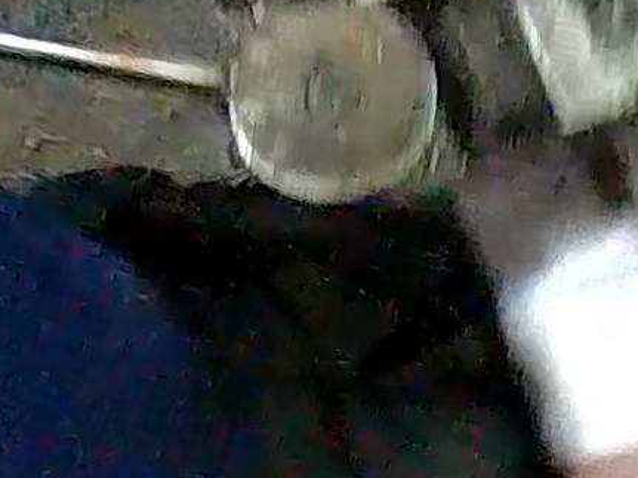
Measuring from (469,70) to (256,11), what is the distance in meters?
0.11

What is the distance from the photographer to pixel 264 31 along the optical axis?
464 millimetres

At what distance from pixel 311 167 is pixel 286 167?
0.01 meters

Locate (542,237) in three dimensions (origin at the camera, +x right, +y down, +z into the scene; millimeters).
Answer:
(140, -1, 565)

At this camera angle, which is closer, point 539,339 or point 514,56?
point 514,56

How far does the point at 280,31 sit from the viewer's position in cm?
46.3

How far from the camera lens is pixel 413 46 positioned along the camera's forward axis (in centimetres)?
45.9

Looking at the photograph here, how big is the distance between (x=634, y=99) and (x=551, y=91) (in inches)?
1.49

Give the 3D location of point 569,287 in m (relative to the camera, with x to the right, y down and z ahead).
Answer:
(0.160, 0.031, 0.576)

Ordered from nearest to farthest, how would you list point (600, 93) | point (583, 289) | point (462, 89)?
point (600, 93) → point (462, 89) → point (583, 289)

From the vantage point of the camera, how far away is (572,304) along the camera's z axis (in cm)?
57.8

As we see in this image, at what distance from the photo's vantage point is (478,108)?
1.524 ft

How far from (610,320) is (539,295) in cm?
4.7

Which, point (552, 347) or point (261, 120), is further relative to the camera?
point (552, 347)

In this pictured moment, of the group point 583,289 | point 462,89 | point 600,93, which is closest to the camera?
point 600,93

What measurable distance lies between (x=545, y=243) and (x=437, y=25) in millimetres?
176

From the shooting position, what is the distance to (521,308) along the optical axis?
0.59m

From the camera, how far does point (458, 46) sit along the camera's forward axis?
0.46 meters

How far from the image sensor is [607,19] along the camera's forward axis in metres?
0.42

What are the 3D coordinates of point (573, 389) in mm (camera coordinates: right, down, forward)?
(162, 96, 576)

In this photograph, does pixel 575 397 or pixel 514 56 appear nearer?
pixel 514 56

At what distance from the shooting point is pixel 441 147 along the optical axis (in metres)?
0.47

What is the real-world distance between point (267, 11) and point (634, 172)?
0.21m
